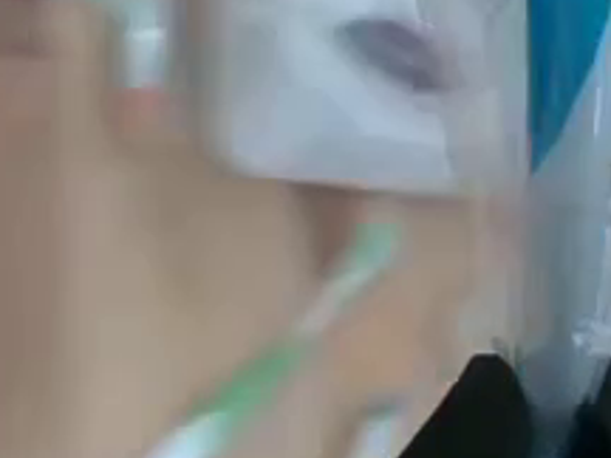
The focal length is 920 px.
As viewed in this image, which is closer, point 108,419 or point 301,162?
point 108,419

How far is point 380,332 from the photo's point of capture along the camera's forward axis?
0.39 meters

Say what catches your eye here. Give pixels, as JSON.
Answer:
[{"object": "blue-and-white wrapped toothbrush", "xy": [561, 94]}]

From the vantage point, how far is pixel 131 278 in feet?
1.13

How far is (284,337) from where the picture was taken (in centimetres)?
36.3

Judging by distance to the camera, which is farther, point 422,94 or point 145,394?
point 422,94

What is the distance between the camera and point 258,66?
406 millimetres

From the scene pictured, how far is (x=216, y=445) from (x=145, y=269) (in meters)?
0.07

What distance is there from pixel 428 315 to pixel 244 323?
88mm

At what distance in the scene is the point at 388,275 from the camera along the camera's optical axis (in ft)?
1.31

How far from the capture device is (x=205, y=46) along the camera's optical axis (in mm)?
399

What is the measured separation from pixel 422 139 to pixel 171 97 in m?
0.12

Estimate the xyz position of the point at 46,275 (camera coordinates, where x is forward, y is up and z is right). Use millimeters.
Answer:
(331, -16, -86)

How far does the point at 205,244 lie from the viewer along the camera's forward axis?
1.196ft

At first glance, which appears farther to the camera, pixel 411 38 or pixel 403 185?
pixel 411 38

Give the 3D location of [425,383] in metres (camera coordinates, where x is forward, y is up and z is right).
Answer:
(0.387, -0.065, 0.052)

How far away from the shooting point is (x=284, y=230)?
0.39m
